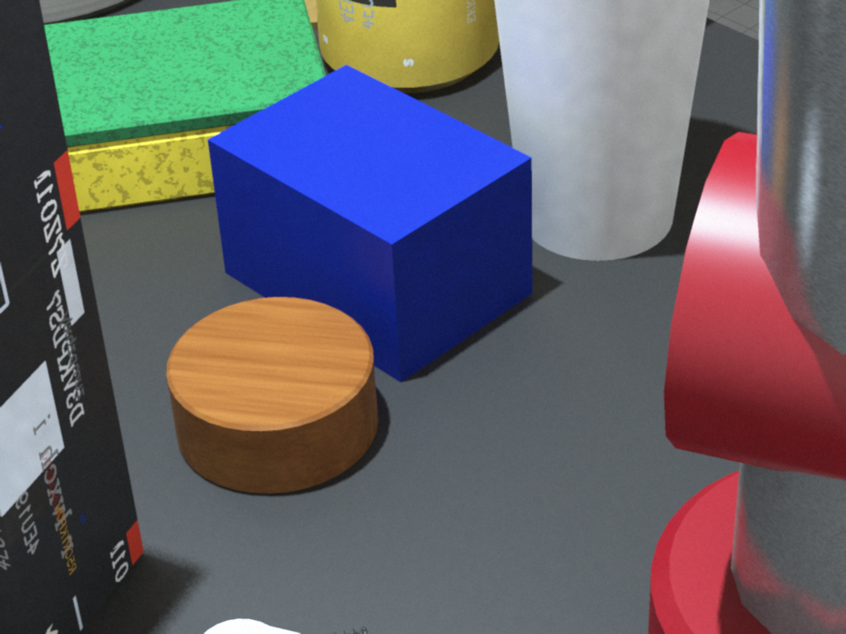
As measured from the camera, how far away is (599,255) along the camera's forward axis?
572 millimetres

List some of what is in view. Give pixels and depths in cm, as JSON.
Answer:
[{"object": "cylinder", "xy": [273, 395], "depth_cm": 49.4}]

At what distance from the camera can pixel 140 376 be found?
1.770 ft

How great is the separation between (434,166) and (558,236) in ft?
0.192

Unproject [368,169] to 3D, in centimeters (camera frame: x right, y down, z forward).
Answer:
(-1.5, -4.1, 53.1)

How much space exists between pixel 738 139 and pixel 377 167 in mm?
172

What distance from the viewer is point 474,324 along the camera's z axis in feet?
1.795

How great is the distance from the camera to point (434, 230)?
51.4 centimetres

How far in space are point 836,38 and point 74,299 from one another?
198mm

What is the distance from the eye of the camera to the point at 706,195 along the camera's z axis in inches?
14.20

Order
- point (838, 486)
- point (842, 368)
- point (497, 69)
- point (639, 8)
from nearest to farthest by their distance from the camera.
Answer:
point (842, 368) < point (838, 486) < point (639, 8) < point (497, 69)

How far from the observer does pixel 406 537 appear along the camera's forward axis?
0.485m

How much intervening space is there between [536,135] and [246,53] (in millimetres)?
117

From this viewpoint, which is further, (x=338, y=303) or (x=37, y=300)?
(x=338, y=303)

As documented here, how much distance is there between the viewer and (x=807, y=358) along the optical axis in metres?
0.350

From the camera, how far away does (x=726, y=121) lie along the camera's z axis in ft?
2.068

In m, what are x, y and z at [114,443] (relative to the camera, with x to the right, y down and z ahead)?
(-0.074, 0.031, 0.457)

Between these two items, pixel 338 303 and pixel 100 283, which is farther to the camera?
pixel 100 283
